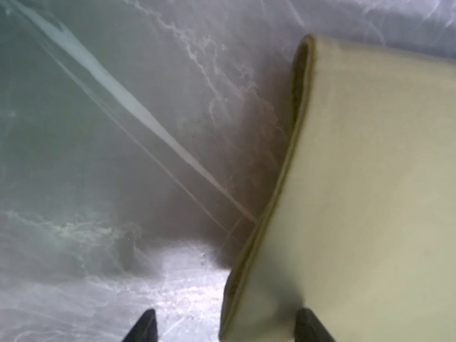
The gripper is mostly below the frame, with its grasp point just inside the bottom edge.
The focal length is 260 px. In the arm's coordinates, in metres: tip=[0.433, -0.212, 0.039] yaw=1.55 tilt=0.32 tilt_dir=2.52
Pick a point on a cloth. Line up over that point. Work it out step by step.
Cloth: pixel (435, 228)
Spot straight below the gripper: (226, 326)
Error right in the picture ≈ 0.082 m
Error up in the picture ≈ 0.028 m
Picture right, in the arm's axes = (cos(yaw), sin(yaw)) = (cos(1.55), sin(1.55)) = (0.021, 1.000)
Picture up, in the arm's axes = (-sin(yaw), cos(yaw)) = (-1.000, 0.021)
Move = error right × picture right + error up × picture up = 0.082 × (0.021, 1.000) + 0.028 × (-1.000, 0.021) = (-0.026, 0.083) m
New position = tip + move = (0.433, -0.212) + (-0.026, 0.083) = (0.407, -0.129) m
Distance to move = √((-0.026)² + 0.083²) = 0.087 m
Already lined up (within 0.02 m)? 0.087 ≥ 0.02, so no
